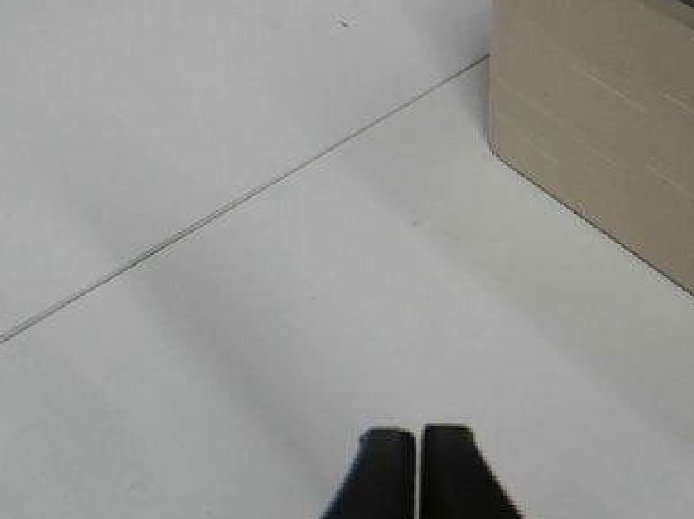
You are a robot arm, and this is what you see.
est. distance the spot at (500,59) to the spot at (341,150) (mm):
136
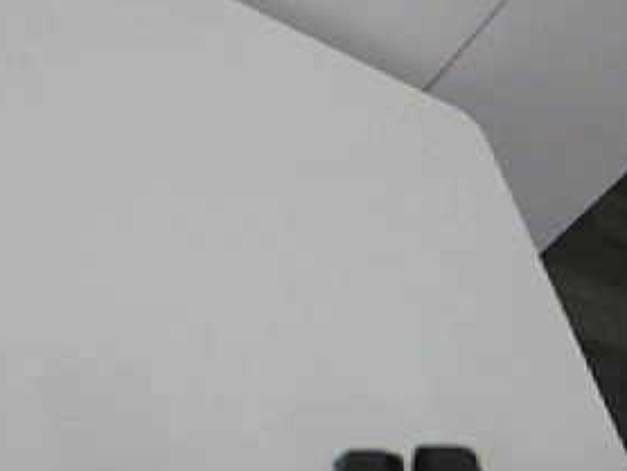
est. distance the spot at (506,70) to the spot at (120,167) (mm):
619
